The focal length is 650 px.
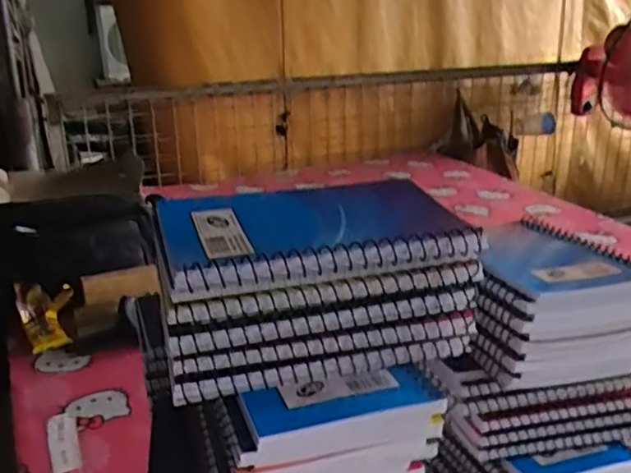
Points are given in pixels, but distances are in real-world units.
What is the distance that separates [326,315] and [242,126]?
156.7 cm

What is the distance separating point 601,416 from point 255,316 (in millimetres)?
257

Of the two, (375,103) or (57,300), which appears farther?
(375,103)

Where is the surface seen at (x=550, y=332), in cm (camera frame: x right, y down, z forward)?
(12.6, 5.1, 34.8)

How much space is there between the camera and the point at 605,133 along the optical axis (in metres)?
2.318

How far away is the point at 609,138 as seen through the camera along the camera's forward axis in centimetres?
231.7

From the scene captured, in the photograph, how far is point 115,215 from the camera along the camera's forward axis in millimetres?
967

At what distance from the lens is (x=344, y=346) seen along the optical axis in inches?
10.63

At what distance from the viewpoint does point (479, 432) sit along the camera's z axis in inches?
14.89

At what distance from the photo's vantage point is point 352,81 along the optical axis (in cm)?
189.5

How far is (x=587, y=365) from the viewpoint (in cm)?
36.6

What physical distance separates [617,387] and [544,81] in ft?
6.511

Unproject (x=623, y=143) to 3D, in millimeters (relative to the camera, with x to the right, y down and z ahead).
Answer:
(1112, -337, 2349)

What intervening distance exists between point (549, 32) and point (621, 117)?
0.390 m

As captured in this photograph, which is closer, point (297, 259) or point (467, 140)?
point (297, 259)

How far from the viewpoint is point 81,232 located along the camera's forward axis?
3.239ft

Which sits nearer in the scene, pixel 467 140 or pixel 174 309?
pixel 174 309

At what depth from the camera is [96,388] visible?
2.782ft

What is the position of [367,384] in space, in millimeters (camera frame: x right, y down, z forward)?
(22, 64, 280)

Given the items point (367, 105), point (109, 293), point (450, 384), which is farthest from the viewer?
point (367, 105)

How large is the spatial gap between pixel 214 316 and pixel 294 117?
5.412 ft

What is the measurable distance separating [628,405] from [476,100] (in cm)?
179.3

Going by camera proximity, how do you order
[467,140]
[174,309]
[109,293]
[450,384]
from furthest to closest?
[467,140]
[109,293]
[450,384]
[174,309]
